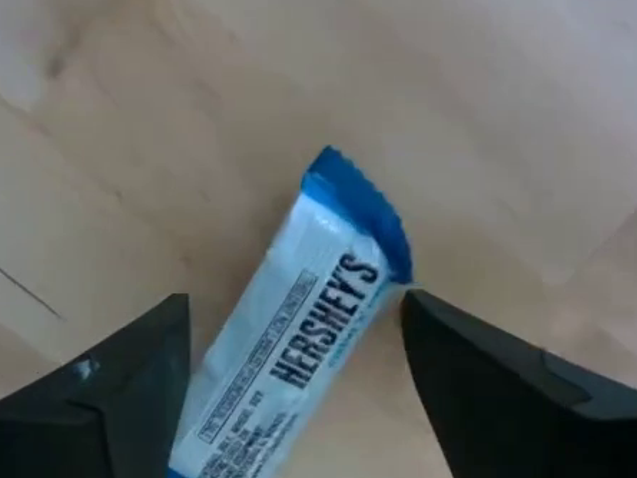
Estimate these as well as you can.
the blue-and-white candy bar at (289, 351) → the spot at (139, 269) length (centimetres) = 4.2
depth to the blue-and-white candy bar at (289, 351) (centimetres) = 10.0
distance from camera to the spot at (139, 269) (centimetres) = 11.1
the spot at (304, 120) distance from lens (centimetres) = 10.8
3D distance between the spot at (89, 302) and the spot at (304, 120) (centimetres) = 6.9
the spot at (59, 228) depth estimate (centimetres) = 10.8
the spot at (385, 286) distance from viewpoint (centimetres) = 10.1
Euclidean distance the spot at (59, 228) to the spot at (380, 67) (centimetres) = 8.5
